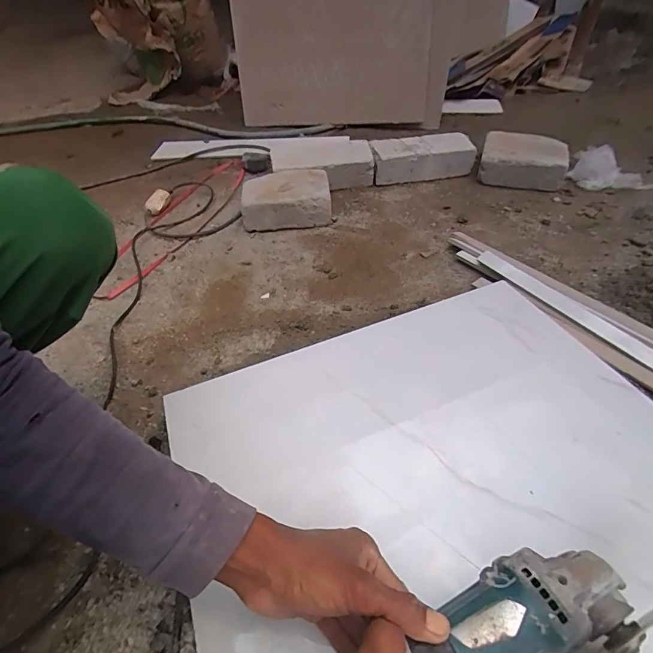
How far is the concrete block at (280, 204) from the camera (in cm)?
93.1
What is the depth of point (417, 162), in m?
1.000
